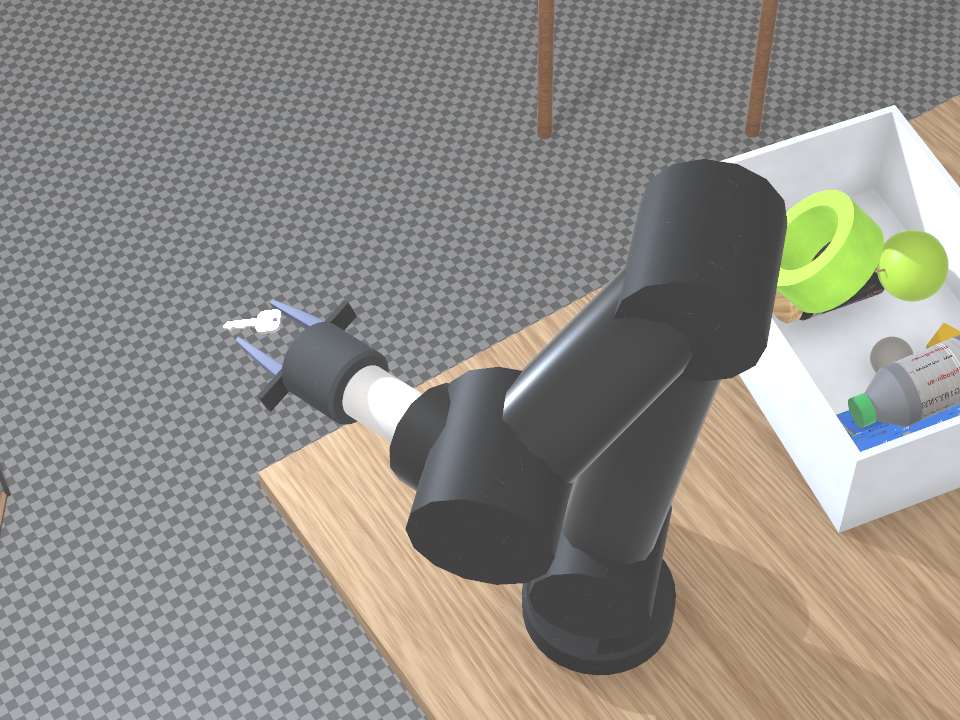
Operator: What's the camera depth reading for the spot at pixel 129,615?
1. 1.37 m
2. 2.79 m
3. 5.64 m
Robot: 2
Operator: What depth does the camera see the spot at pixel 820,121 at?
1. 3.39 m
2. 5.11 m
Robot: 1
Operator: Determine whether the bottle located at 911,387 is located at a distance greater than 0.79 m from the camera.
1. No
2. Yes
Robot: 2
